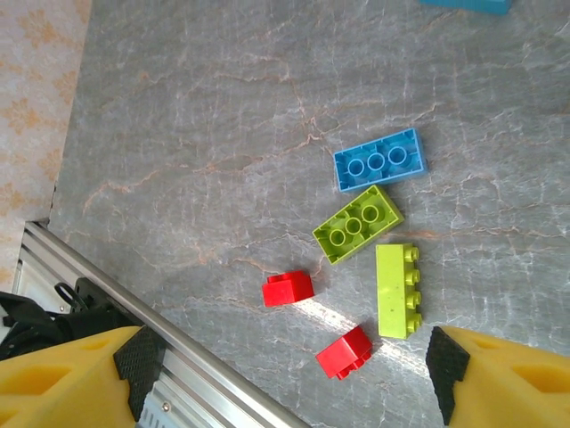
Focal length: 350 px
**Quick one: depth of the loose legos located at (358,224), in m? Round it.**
approximately 0.27m

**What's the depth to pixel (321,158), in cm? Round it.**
approximately 31cm

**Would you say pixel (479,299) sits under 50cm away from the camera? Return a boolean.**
true

